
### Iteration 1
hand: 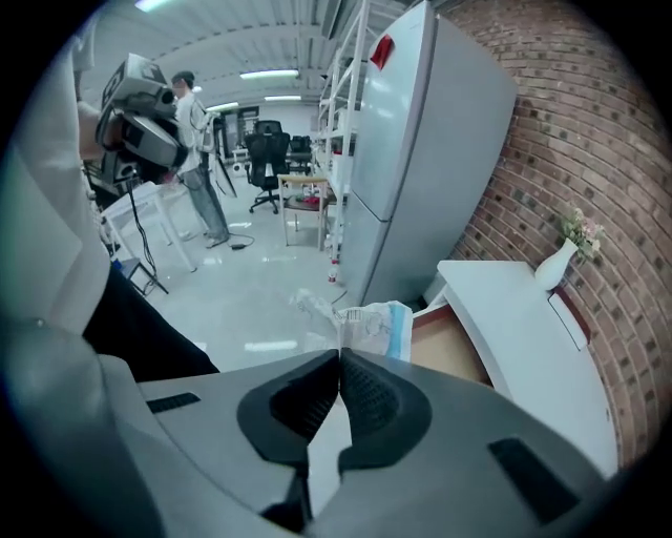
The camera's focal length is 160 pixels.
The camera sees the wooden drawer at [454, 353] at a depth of 43 cm.
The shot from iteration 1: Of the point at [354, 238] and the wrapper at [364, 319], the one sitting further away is the point at [354, 238].
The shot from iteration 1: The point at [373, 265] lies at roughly 85 cm from the camera.

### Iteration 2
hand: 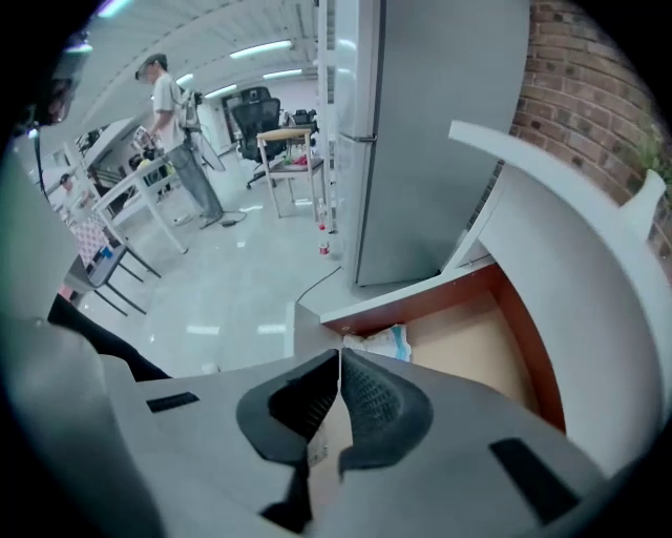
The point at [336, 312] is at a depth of 24 cm.
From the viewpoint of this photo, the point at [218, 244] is 124 cm away.
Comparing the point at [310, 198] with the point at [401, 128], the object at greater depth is the point at [310, 198].
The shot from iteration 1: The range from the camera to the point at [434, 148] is 46 cm.
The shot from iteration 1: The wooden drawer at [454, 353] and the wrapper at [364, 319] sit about 53 cm from each other.
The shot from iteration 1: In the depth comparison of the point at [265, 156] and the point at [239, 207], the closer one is the point at [265, 156].
